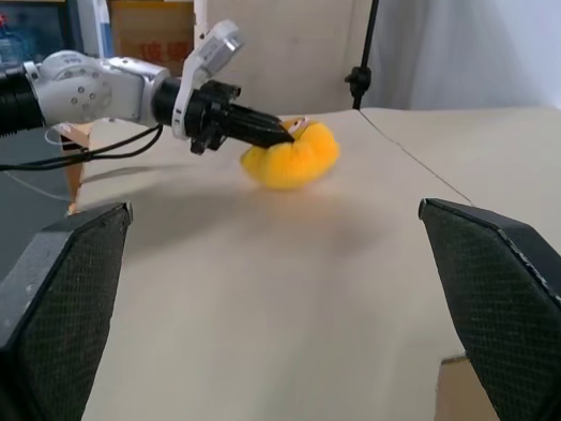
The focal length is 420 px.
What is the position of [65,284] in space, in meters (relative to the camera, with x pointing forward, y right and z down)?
(0.066, -0.034, 0.012)

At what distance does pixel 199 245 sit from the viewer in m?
0.380

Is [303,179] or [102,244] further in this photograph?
[303,179]

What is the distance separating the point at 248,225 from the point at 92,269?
334 millimetres

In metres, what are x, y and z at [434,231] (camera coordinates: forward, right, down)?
(0.103, 0.037, 0.005)

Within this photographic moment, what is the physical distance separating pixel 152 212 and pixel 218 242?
3.39 inches

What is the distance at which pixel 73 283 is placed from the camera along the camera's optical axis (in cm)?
6.8

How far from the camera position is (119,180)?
468 millimetres

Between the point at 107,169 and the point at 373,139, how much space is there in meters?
0.375

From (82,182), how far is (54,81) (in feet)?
0.452

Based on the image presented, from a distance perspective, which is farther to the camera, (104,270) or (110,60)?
(110,60)

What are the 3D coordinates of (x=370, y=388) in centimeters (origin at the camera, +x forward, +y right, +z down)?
(26.2, 5.5, 10.9)

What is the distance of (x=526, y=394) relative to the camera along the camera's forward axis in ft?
0.225

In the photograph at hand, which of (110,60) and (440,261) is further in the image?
(110,60)

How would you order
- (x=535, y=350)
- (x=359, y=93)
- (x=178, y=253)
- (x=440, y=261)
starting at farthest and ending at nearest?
(x=359, y=93), (x=178, y=253), (x=440, y=261), (x=535, y=350)

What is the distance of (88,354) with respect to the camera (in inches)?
2.95

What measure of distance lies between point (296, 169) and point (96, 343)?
332 millimetres

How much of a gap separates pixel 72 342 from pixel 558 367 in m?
0.075

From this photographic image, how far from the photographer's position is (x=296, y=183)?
0.413 m

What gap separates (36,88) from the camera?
34.7 centimetres

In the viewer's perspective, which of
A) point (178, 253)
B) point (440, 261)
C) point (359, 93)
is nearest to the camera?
point (440, 261)

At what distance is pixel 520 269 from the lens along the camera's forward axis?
6.9 cm

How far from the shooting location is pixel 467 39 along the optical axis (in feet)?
3.091
